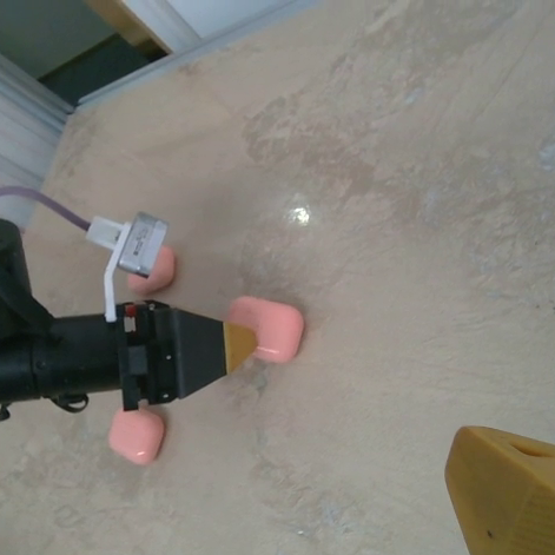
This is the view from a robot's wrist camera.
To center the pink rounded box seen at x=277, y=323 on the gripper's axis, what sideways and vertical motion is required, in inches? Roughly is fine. 2 inches to the right / 5 inches down
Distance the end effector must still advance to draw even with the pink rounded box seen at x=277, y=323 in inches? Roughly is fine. 9 inches
